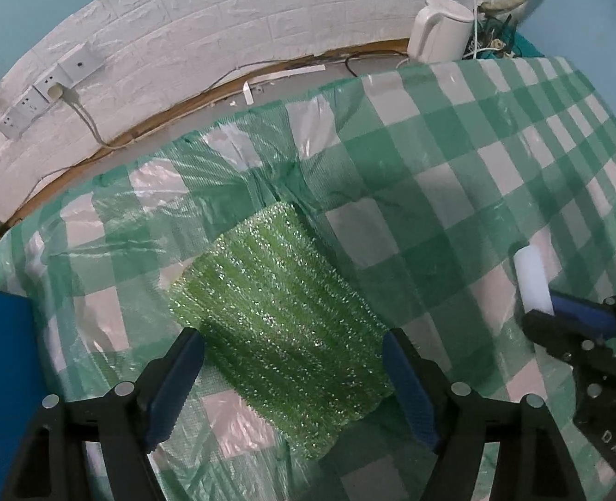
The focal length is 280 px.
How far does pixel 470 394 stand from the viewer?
2.66 inches

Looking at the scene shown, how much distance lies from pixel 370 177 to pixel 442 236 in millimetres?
52

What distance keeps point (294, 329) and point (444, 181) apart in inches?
4.74

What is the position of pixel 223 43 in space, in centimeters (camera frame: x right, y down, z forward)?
(-18.7, -47.9, 50.5)

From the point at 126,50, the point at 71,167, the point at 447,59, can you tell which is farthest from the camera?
the point at 71,167

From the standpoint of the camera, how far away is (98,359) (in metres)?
0.112

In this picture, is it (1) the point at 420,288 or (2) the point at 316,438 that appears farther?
(1) the point at 420,288

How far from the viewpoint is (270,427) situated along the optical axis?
0.115 meters

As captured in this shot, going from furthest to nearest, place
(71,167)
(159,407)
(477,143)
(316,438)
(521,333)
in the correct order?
(71,167), (477,143), (521,333), (316,438), (159,407)

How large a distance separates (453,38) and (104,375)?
0.786m

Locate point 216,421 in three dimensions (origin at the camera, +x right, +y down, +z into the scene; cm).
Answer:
(-4.3, 8.3, 11.4)

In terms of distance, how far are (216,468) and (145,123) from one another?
0.780 m

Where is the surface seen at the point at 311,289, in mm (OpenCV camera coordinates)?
(2, 17, 124)

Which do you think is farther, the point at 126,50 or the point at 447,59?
the point at 447,59

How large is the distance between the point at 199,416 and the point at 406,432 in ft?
0.343

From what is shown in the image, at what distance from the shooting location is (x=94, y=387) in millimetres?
105

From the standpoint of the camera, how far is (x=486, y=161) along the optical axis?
6.16 inches

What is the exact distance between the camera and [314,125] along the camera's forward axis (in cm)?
14.9

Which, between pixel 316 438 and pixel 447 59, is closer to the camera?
pixel 316 438

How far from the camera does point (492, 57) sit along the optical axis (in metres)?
0.521

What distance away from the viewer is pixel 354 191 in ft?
0.488

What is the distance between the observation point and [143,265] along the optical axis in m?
0.133

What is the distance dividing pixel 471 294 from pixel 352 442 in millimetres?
101
